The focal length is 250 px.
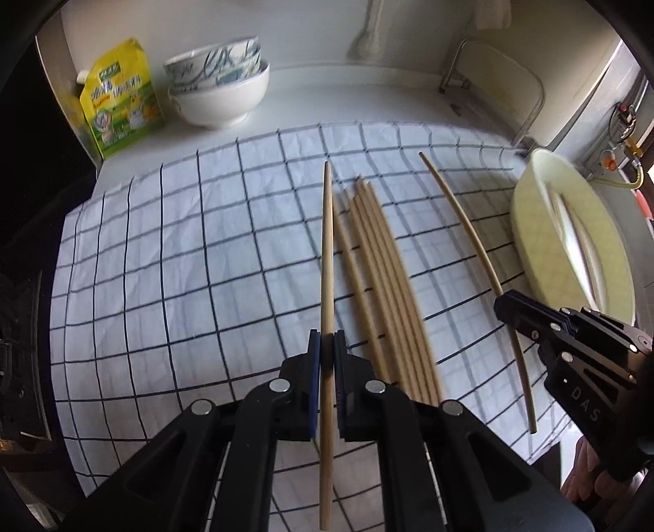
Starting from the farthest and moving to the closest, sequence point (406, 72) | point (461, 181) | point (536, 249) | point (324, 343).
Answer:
point (406, 72), point (461, 181), point (536, 249), point (324, 343)

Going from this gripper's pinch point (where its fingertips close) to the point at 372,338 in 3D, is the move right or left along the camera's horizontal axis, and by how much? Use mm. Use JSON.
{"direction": "right", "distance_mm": 35}

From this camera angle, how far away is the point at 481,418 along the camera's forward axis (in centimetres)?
16.3

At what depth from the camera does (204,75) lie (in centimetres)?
17.8

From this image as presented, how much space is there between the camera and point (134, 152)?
260mm

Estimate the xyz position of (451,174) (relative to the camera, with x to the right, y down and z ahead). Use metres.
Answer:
(0.159, -0.127, 0.272)

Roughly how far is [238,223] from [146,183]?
0.14 meters

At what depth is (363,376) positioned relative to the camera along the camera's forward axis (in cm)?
8.6

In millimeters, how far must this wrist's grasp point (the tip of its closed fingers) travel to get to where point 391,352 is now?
75

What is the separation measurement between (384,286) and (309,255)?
68mm

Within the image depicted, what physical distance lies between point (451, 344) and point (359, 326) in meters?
0.08

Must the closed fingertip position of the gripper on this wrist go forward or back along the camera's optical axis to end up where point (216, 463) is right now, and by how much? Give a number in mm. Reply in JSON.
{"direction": "back", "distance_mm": 77}

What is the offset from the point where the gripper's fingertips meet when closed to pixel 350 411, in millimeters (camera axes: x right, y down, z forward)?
(8, 8, -61)

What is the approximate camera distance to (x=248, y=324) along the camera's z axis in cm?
18.3

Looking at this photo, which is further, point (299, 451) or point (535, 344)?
point (535, 344)

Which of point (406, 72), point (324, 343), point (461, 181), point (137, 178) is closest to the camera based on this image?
point (324, 343)

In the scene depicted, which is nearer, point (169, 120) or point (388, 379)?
point (388, 379)

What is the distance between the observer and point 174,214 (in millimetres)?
215

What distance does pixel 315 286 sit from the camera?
0.656ft

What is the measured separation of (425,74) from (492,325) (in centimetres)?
48.2

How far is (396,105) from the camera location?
0.34 meters

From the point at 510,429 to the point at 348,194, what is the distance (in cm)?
28.6

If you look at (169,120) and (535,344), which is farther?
(169,120)

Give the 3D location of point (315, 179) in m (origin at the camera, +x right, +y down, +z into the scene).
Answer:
(-0.011, -0.097, 0.244)

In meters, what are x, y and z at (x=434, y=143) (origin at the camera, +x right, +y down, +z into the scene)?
(0.142, -0.172, 0.274)

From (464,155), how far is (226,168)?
31.0 cm

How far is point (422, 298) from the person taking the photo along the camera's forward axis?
0.20 m
